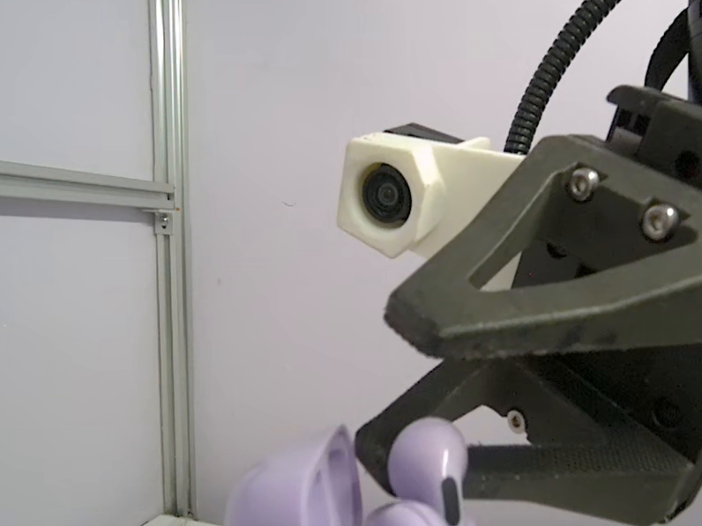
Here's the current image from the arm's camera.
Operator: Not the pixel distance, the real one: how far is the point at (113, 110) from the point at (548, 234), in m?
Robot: Approximately 0.697 m.
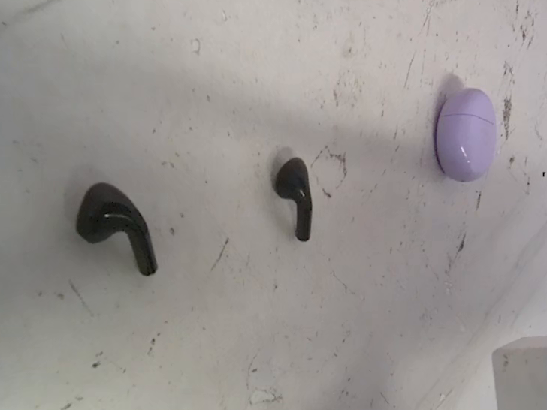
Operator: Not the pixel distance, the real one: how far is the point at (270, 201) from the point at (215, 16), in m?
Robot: Approximately 0.065 m.
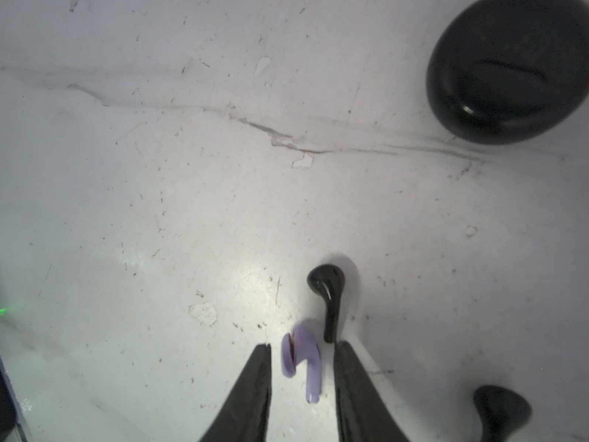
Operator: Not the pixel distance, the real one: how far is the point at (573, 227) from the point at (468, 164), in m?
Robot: Approximately 0.040 m.
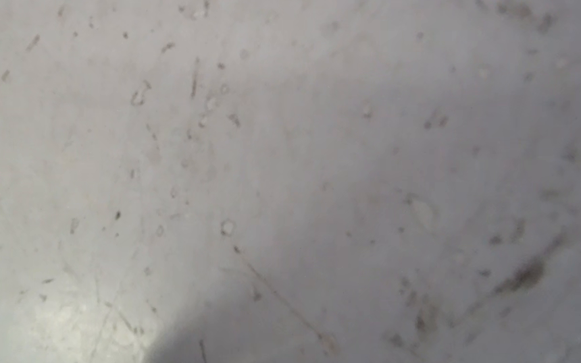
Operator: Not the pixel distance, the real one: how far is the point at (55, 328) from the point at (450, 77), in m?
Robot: Approximately 0.095 m.
